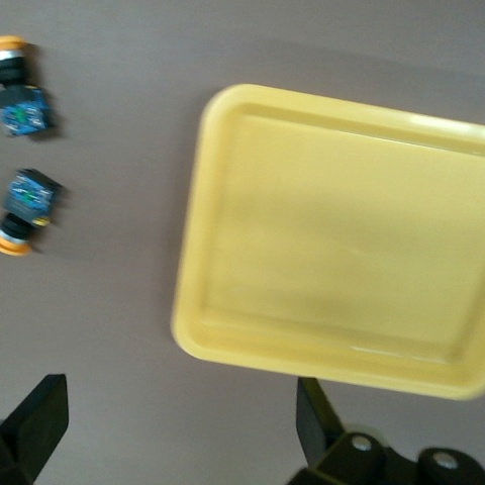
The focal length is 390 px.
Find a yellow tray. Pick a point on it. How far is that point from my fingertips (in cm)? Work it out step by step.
Where the fingertips would meet: pixel (186, 386), depth ≈ 16.4 cm
Yellow tray: pixel (359, 248), depth ≈ 38.3 cm
Forward = object depth − fingertip depth = 38.3 − 16.4 = 21.9 cm
Right of the fingertips ≈ 15.5 cm
Down from the fingertips ≈ -5.6 cm
Distance = √(forward² + right² + down²) = √(21.9² + 15.5² + (-5.6)²) = 27.4 cm
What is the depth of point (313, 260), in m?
0.388
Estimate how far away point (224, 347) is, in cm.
40.3
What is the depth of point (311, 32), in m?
0.325
